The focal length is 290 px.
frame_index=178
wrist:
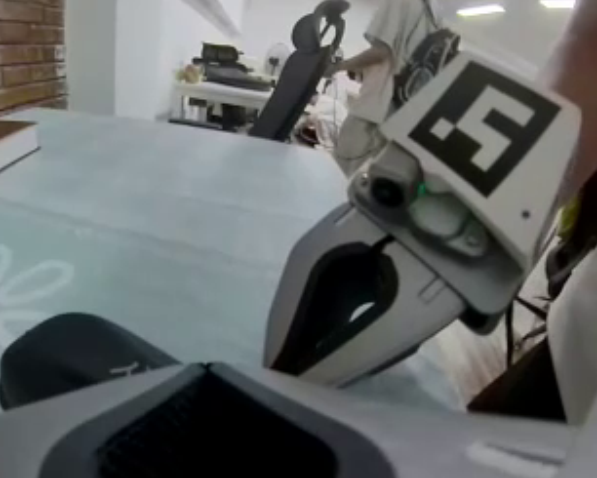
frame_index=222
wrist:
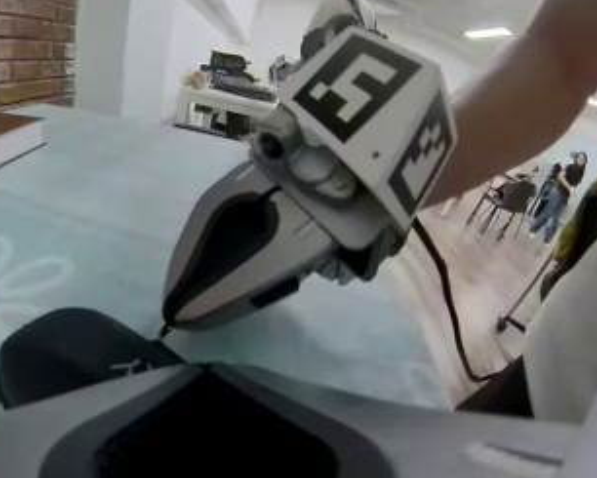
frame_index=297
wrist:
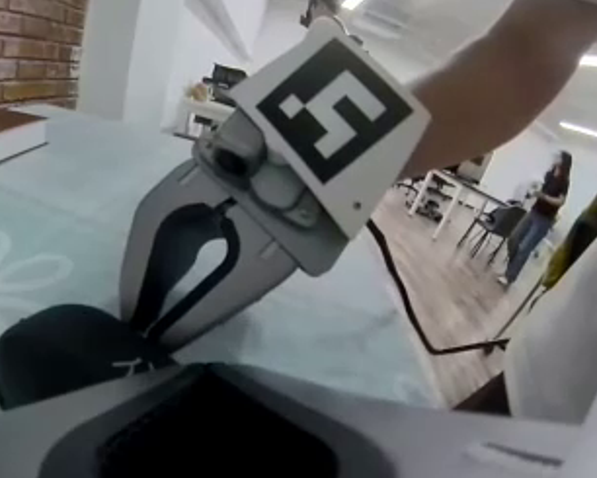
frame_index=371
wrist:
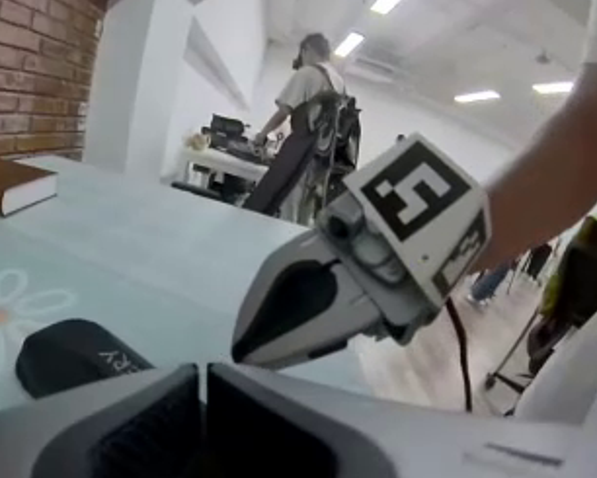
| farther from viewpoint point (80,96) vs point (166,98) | Point (166,98). |
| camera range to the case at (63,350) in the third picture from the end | 8.8 cm. |
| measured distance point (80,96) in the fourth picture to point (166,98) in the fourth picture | 39.6 cm. |
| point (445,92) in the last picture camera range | 521.3 cm. |
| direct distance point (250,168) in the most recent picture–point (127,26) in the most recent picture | 105.1 cm. |
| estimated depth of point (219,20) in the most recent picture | 169.5 cm. |
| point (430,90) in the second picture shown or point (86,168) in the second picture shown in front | Point (430,90) in the second picture shown. |
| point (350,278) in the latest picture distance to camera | 21.1 cm. |
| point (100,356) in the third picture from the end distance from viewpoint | 9.3 cm. |
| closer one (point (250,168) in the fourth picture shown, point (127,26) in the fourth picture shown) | Point (127,26) in the fourth picture shown. |
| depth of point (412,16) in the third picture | 434.8 cm. |
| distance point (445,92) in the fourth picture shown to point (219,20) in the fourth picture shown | 495.1 cm. |
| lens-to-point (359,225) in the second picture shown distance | 15.1 cm. |
